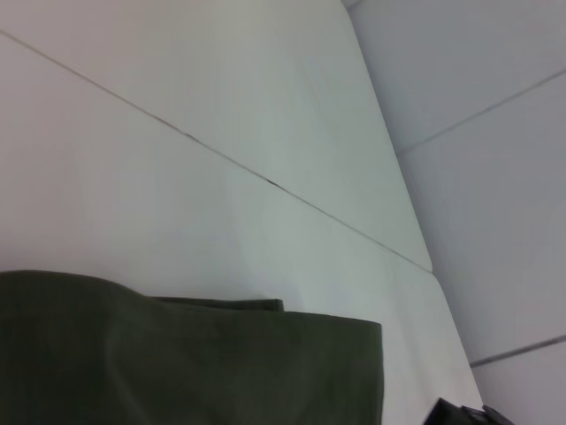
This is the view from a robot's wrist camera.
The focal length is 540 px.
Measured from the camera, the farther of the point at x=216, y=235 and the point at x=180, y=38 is the point at x=180, y=38.
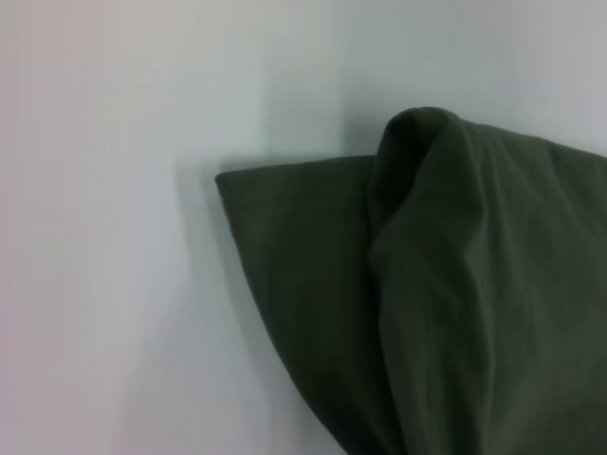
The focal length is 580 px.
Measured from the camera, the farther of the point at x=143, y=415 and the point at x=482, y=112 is the point at x=482, y=112.
